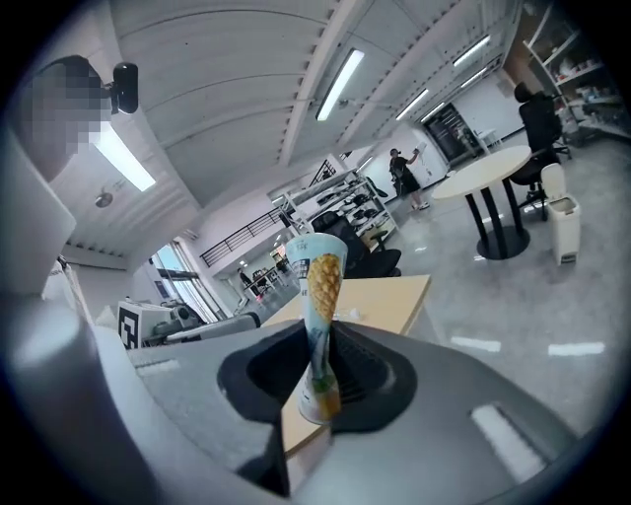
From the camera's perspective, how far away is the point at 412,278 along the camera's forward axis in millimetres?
475

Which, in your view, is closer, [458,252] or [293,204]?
[458,252]

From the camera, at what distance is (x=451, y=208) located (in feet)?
7.537

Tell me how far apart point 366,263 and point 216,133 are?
2.327 meters

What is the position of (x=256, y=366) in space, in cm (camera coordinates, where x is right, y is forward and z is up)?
(-3.3, 6.1, -6.0)

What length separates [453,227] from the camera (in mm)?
1812

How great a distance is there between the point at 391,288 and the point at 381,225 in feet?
9.438

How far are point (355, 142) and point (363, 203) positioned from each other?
226.0cm

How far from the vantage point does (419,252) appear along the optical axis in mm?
1952

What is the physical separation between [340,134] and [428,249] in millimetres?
3350

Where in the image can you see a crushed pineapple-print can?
(317, 296)

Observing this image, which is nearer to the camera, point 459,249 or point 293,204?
point 459,249

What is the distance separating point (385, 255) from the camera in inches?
51.38

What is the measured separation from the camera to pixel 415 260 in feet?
6.048

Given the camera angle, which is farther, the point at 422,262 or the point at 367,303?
the point at 422,262

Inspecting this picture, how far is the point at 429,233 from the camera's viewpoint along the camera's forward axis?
2.177 m

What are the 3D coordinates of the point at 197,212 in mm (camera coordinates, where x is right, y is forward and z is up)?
(-2110, 2096, 625)

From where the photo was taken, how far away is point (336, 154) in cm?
344.7
